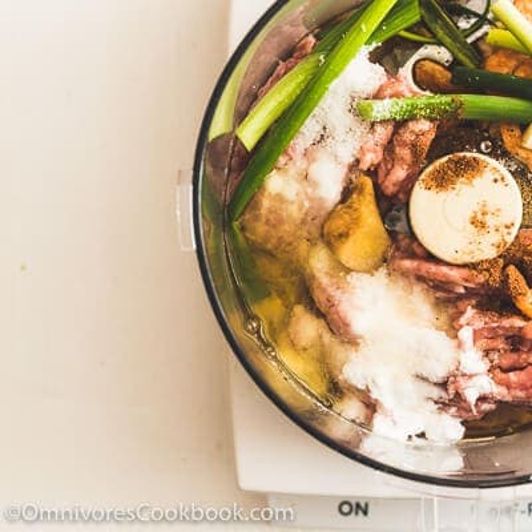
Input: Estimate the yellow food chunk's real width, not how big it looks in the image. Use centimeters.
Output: 2.1
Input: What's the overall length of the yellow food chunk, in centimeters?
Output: 3.2
